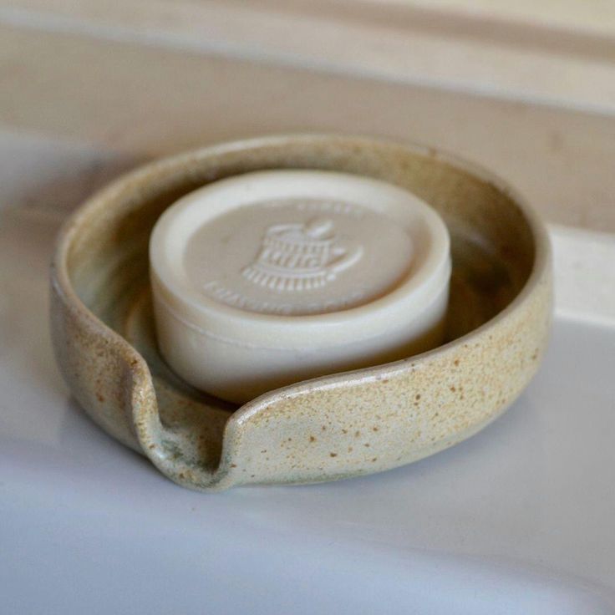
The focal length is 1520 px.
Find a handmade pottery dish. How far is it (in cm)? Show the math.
Location: (322, 403)
Endpoints: (55, 340), (548, 311)
Size in pixels = √((548 − 55)² + (340 − 311)²) = 494 px
Physical size ≈ 11.2 cm
Distance from the camera = focal length × physical size ÷ size in pixels = 1520 × 11.2 ÷ 494 = 34.5 cm
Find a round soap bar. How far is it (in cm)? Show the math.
Location: (295, 280)
Endpoints: (155, 297), (448, 257)
Size in pixels = √((448 − 155)² + (297 − 257)²) = 296 px
Physical size ≈ 7.1 cm
Distance from the camera = focal length × physical size ÷ size in pixels = 1520 × 7.1 ÷ 296 = 36.5 cm
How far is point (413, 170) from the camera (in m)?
0.405
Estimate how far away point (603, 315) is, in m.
0.407
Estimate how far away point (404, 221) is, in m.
0.385
